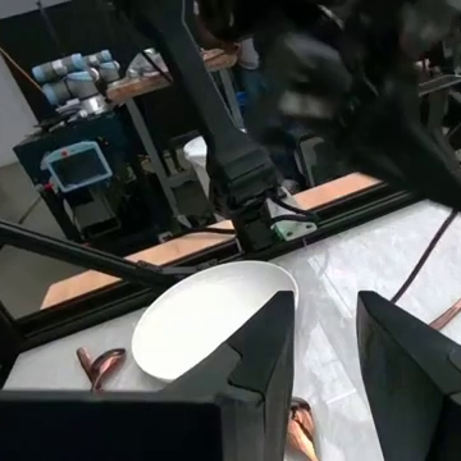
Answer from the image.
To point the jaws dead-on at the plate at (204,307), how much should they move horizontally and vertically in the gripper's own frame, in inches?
4.5 in left, then 8.4 in down

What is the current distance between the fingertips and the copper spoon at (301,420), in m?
Approximately 0.269 m

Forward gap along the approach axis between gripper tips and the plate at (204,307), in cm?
Approximately 35.2 cm

